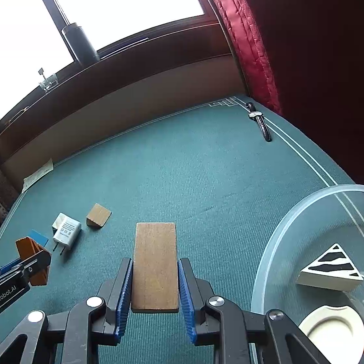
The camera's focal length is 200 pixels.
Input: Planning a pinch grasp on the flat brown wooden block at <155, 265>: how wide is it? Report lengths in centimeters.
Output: Roughly 2.6 centimeters.
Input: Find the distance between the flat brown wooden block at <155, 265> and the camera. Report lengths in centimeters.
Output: Estimated at 11.4 centimeters.
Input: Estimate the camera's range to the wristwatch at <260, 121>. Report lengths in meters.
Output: 0.298 meters, roughly.
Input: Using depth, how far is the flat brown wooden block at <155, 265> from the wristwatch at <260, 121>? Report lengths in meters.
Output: Approximately 0.324 meters.
